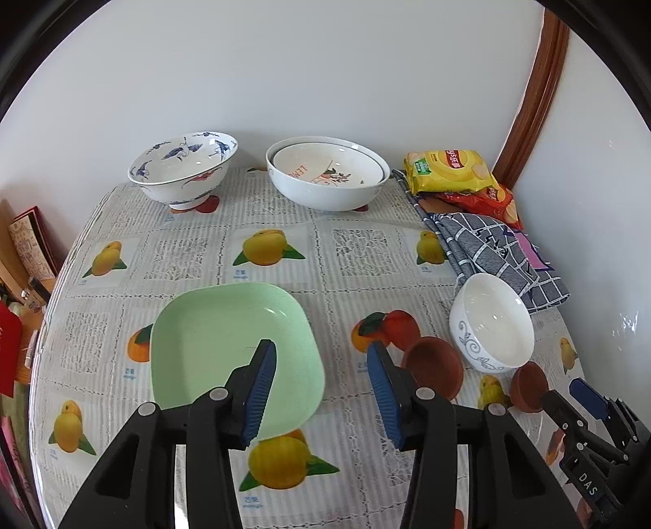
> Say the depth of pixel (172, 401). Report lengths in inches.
6.5
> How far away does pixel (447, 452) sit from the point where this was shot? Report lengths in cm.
4.9
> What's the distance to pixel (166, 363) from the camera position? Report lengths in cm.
18.2
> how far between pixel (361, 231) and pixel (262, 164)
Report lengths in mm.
256
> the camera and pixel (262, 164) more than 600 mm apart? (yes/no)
no
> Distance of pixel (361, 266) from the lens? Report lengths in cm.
32.0
